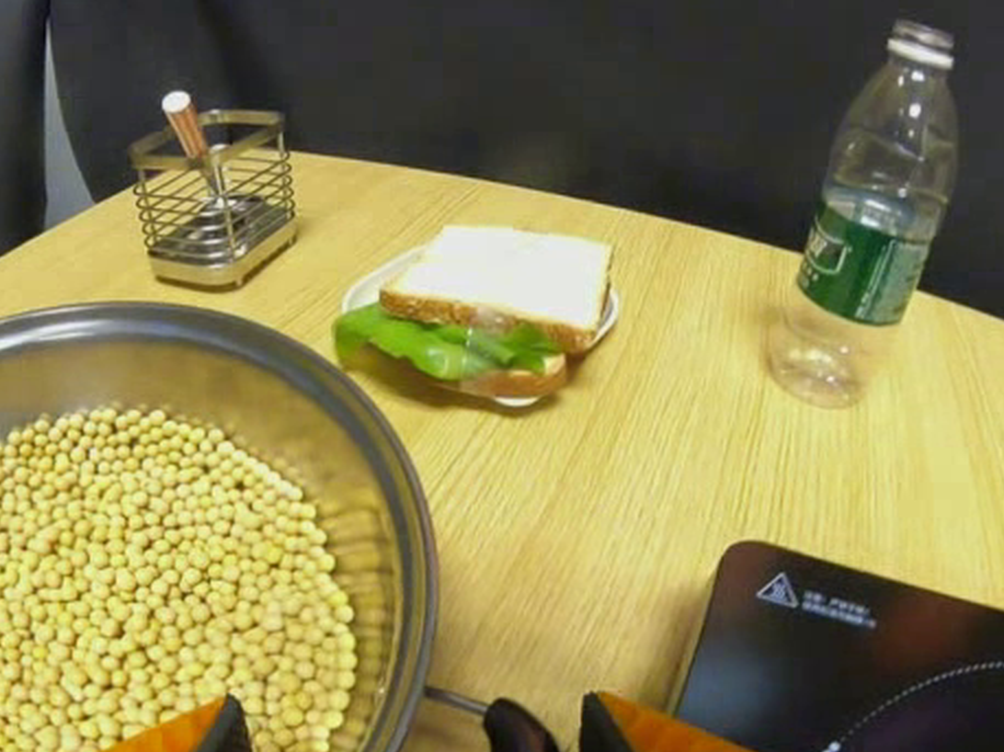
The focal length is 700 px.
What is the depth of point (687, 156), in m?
0.52
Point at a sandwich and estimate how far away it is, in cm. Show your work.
Location: (489, 310)
Edge pixels: (380, 296), (601, 326)
Size in the image = √((601 − 380)² + (326 − 296)²) = 223 px
Actual size ≈ 10.8 cm
Depth = focal length × actual size / size in the image = 700 × 10.8 / 223 = 33.9 cm
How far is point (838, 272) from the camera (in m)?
0.29
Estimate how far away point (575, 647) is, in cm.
23.7
